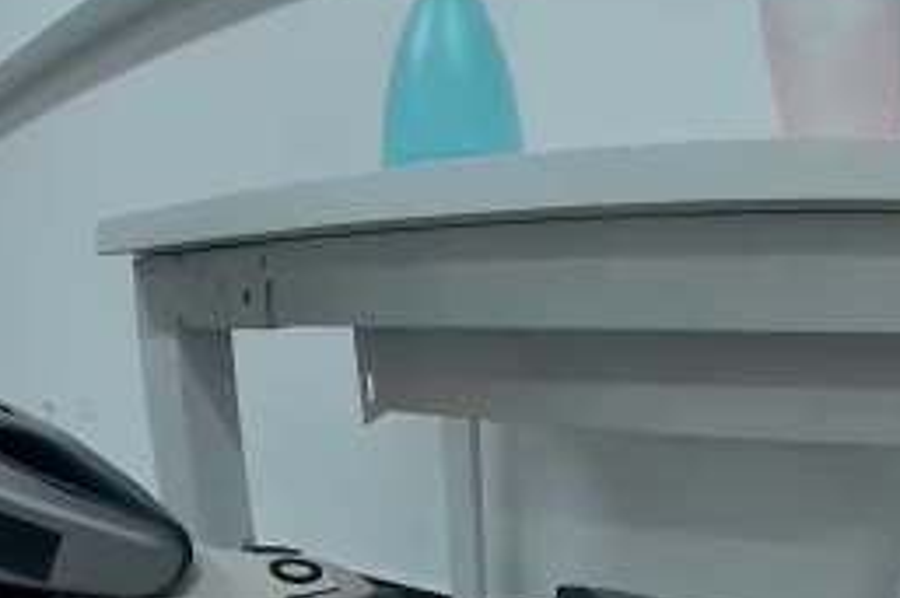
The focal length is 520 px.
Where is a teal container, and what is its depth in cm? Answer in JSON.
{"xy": [457, 106], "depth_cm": 26.6}
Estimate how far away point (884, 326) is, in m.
0.19
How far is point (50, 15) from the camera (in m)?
1.15
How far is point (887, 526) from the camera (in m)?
0.70
